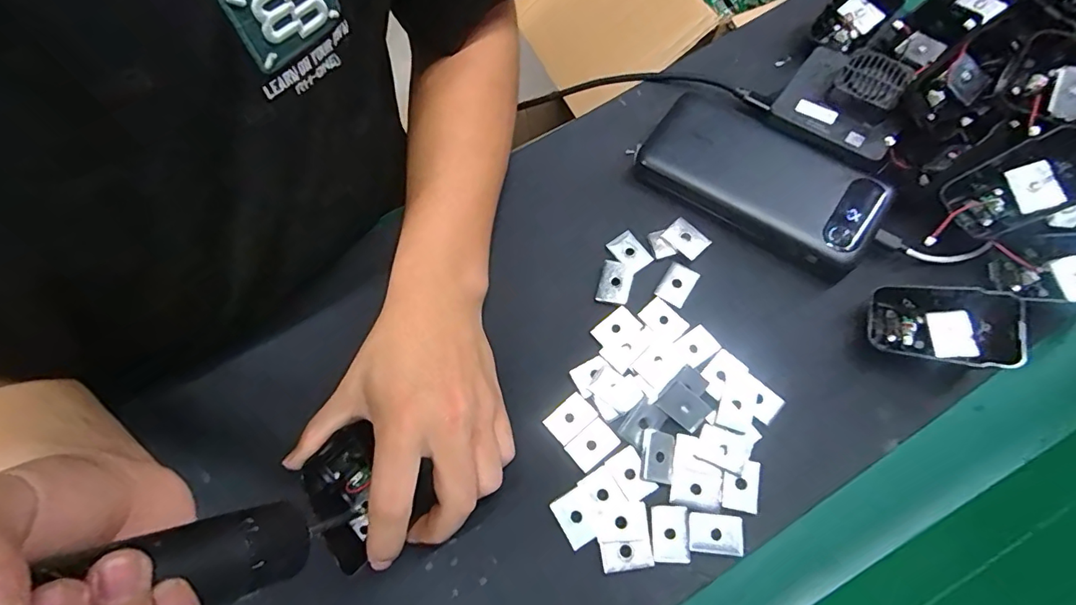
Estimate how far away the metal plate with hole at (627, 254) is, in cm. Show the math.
Edges: (616, 237), (642, 268)
Real span ≈ 2.8 cm
Span in the image = √((642 - 616)² + (268 - 237)²) = 40 px
Focal length ≈ 500 px
Distance = focal length × real span / span in the image = 500 × 2.8 / 40 = 35.0 cm
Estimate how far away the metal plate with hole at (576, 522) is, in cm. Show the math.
Edges: (566, 493), (592, 540)
Real span ≈ 3.1 cm
Span in the image = √((592 - 566)² + (540 - 493)²) = 54 px
Distance = focal length × real span / span in the image = 500 × 3.1 / 54 = 28.7 cm
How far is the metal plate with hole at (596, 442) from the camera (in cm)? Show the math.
Edges: (573, 460), (611, 429)
Real span ≈ 2.9 cm
Span in the image = √((611 - 573)² + (460 - 429)²) = 49 px
Distance = focal length × real span / span in the image = 500 × 2.9 / 49 = 29.6 cm
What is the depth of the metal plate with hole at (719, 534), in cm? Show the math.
Edges: (688, 535), (743, 535)
Real span ≈ 3.0 cm
Span in the image = 743 - 688 = 55 px
Distance = focal length × real span / span in the image = 500 × 3.0 / 55 = 27.3 cm
